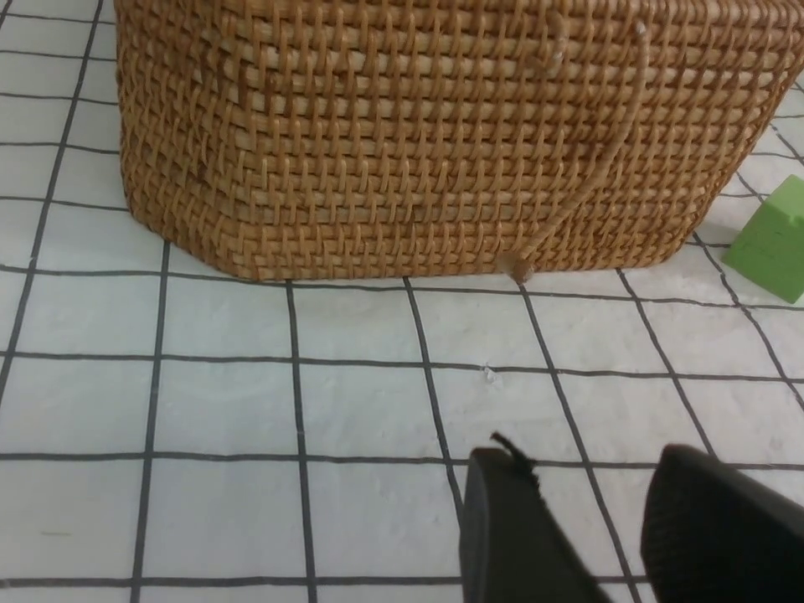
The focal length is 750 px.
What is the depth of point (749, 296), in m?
0.319
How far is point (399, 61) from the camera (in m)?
0.231
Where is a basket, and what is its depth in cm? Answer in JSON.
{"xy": [438, 135], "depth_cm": 25.2}
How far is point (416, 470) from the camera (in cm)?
23.7
